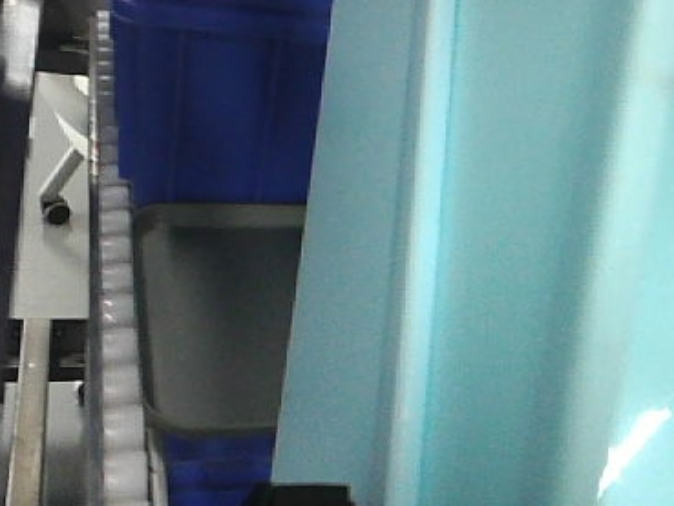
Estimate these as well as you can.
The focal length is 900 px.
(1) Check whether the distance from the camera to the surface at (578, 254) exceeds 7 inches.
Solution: no
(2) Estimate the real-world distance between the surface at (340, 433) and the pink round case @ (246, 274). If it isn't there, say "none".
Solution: none
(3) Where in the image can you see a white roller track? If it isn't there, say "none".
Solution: (121, 428)
